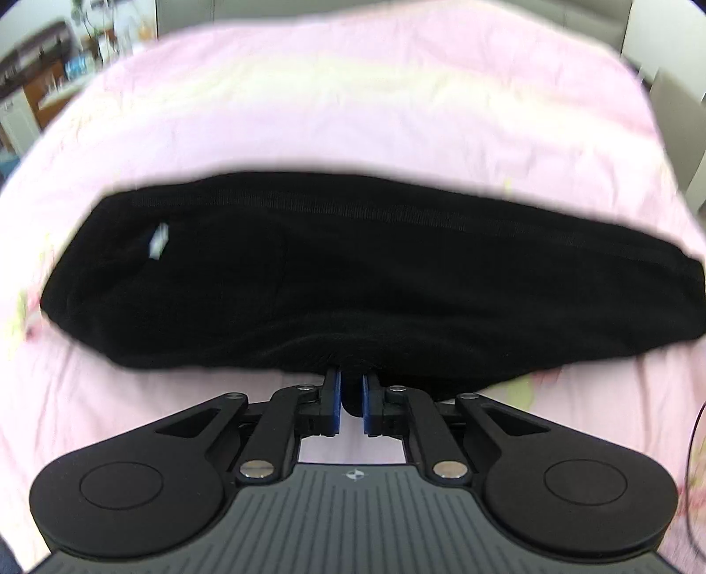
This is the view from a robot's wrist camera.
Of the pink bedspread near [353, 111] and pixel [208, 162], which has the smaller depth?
Pixel [208, 162] is in front.
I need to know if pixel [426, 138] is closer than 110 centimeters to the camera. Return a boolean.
true
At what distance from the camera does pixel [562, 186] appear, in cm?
Around 41.4 centimeters.
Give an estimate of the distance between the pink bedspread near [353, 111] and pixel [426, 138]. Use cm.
They're about 13.1 centimeters apart.
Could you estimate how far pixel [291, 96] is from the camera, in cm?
Pixel [291, 96] sits about 50.1 centimeters away.
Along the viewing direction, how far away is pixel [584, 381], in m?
Close to 0.257 meters.
